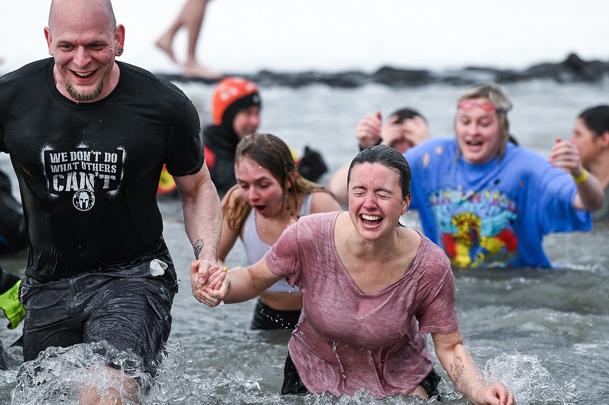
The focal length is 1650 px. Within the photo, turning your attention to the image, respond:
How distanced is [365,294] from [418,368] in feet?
2.17

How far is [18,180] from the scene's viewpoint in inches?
271

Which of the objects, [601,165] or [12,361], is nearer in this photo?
[12,361]

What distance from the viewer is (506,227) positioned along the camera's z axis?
466 inches

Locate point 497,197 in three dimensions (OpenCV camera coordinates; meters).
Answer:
(1.37, -0.04, 11.67)

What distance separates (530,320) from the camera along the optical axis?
1065 centimetres

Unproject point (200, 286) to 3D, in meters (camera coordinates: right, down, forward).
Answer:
(-0.41, 0.33, 6.53)

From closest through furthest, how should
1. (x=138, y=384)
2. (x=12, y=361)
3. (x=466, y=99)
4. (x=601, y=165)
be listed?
1. (x=138, y=384)
2. (x=12, y=361)
3. (x=466, y=99)
4. (x=601, y=165)

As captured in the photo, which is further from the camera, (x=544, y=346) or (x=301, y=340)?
(x=544, y=346)

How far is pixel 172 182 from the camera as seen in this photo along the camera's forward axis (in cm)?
1767

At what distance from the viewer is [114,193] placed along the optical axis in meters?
6.71

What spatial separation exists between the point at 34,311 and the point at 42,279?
0.47 feet

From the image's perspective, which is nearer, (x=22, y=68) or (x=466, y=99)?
(x=22, y=68)

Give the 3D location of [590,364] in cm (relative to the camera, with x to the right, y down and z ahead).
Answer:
(158, 90, 913)

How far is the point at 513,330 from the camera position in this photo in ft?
34.1

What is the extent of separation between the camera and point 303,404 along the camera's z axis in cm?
733

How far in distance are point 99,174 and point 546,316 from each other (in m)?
4.85

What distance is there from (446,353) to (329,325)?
0.50m

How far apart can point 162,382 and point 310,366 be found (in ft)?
2.28

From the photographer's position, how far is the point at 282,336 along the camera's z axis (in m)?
10.1

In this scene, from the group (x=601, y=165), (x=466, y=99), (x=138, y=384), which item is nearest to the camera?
(x=138, y=384)

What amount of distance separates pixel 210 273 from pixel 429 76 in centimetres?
2417

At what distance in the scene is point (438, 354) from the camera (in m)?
6.79
